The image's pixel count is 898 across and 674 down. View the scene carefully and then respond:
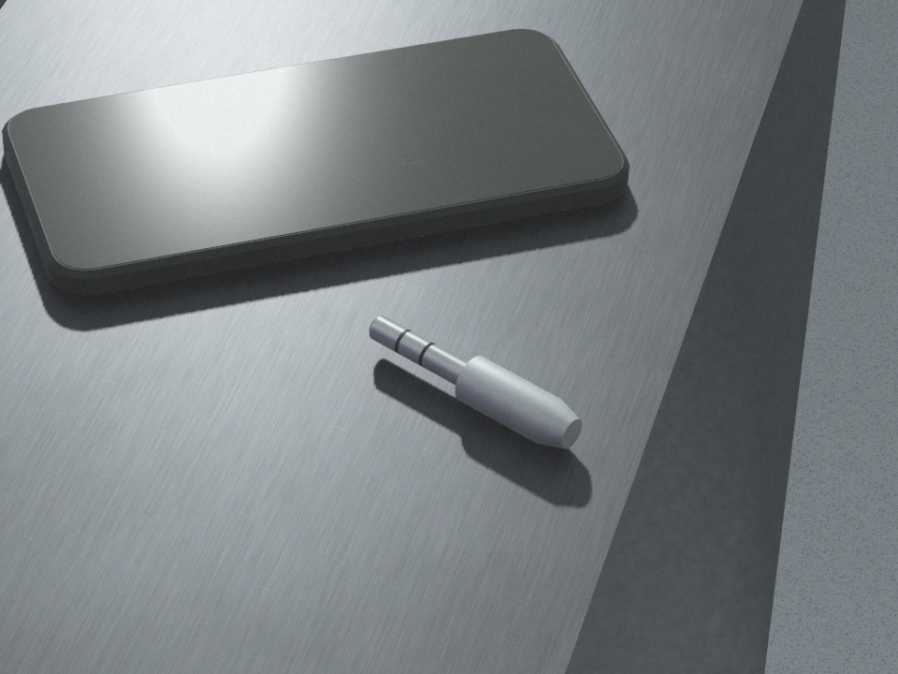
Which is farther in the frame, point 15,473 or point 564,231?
point 564,231

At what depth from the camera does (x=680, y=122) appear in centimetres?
85.3

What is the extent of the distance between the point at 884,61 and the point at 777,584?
797mm

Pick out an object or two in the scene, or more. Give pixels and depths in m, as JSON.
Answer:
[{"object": "phone", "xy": [308, 160], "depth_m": 0.823}]

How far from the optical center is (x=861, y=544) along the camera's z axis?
107.98 inches

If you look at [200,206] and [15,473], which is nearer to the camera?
[15,473]

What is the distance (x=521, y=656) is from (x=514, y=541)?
0.037 metres

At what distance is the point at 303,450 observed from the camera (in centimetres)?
74.9

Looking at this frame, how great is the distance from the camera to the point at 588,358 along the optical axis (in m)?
0.777

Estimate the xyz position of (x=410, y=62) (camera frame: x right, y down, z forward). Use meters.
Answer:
(-0.010, -0.074, 0.858)

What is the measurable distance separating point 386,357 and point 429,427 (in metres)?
0.028

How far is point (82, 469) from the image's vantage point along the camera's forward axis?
2.435 ft

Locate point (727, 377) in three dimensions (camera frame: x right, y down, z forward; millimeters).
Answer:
(78, 11, 895)

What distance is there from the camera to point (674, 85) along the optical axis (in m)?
0.866

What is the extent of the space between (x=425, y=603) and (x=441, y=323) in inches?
3.86

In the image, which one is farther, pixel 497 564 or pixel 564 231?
pixel 564 231

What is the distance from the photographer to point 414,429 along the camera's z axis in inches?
29.75

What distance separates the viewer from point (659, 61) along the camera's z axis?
0.875 metres
